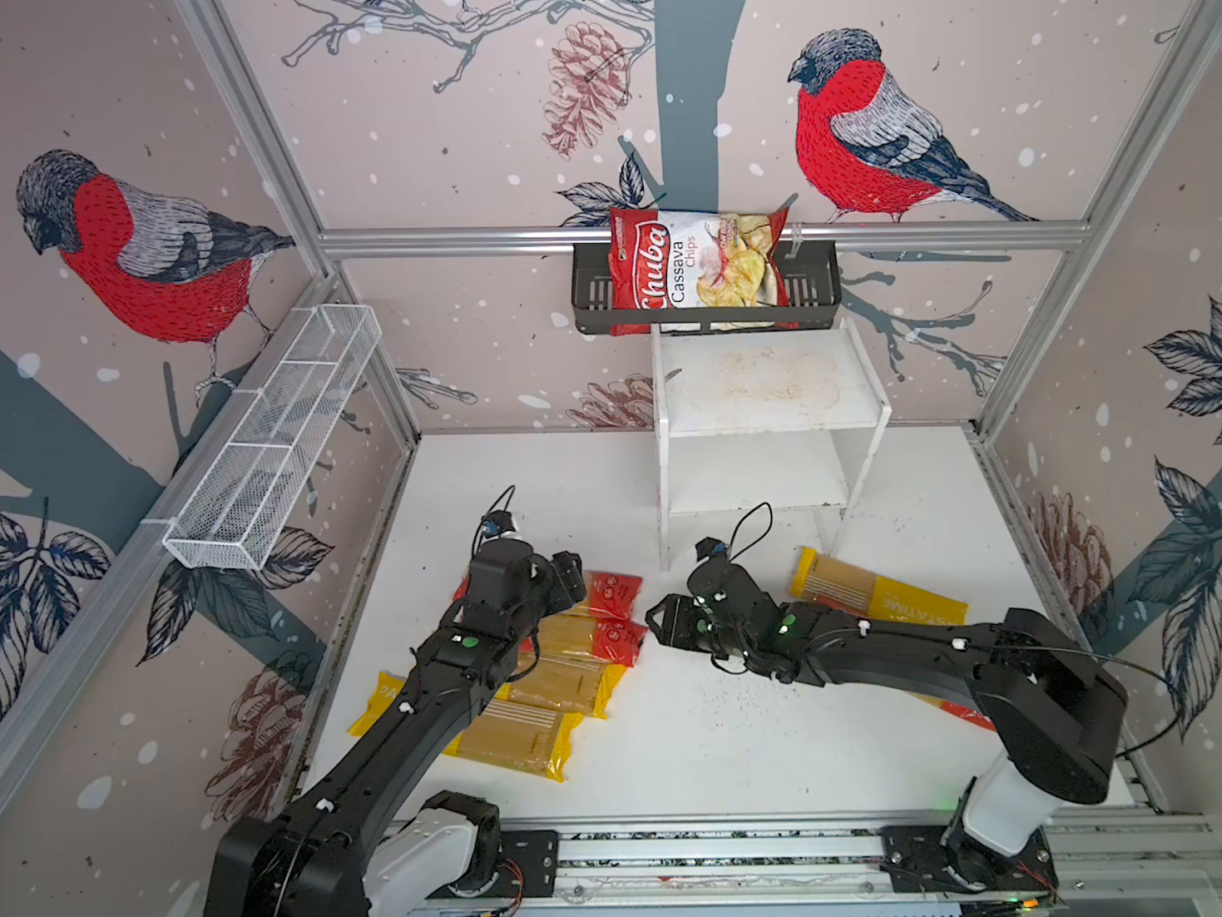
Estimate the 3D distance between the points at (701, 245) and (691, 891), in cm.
85.2
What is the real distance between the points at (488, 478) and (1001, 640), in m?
0.929
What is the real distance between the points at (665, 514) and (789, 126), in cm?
58.4
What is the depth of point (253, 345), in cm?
84.6
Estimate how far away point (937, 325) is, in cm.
111.6
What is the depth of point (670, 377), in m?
0.836
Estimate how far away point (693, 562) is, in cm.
103.1
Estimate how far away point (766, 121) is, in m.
0.861
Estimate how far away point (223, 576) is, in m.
0.772
